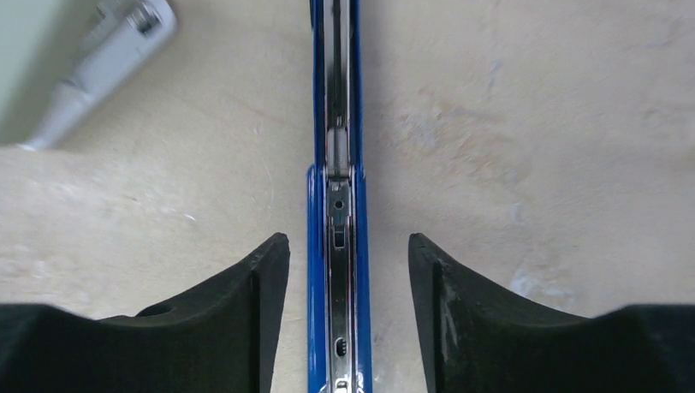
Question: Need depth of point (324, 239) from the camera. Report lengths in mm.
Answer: 181 millimeters.

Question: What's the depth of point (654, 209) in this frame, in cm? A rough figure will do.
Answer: 22 centimeters.

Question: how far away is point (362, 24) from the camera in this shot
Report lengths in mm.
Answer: 209 millimeters.

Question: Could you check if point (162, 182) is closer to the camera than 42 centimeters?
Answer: Yes.

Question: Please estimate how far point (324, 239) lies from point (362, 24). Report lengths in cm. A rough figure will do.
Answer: 12 centimeters.

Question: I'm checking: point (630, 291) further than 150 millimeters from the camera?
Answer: Yes.

